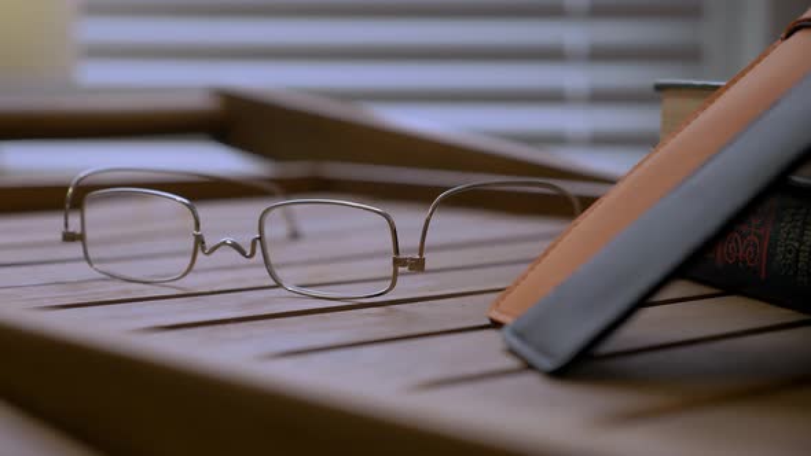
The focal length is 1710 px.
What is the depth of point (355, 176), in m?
0.865
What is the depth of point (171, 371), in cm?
45.5
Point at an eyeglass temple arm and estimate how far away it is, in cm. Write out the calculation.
Pixel: (101, 171)
Opposite edges: (68, 192), (285, 195)
Apparent size = √((285 - 68)² + (195 - 192)²) = 217 px
Real size ≈ 8.8 cm
Depth = focal length · real size / apparent size = 1710 · 8.8 / 217 = 69.3 cm
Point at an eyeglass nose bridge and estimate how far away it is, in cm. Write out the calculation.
Pixel: (228, 243)
Opposite edges: (197, 241), (257, 249)
Apparent size = √((257 - 197)² + (249 - 241)²) = 61 px
Real size ≈ 2.1 cm
Depth = focal length · real size / apparent size = 1710 · 2.1 / 61 = 58.9 cm
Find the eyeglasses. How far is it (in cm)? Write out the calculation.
Pixel: (281, 238)
Opposite edges: (62, 234), (578, 213)
Apparent size = √((578 - 62)² + (234 - 213)²) = 516 px
Real size ≈ 20.6 cm
Depth = focal length · real size / apparent size = 1710 · 20.6 / 516 = 68.3 cm
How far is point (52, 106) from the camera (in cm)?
90.5
